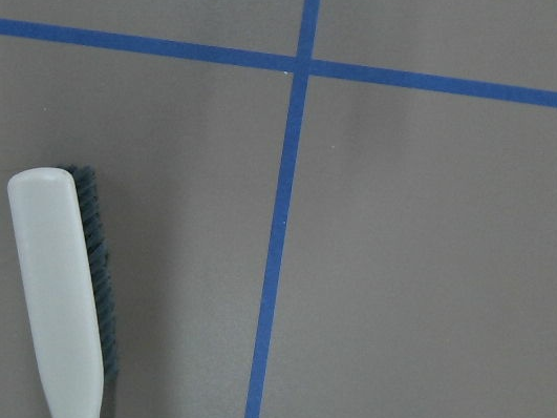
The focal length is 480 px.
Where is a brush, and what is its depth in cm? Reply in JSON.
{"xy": [62, 252], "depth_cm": 27.9}
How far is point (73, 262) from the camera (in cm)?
28.1
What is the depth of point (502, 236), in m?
0.325
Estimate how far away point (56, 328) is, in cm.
28.4
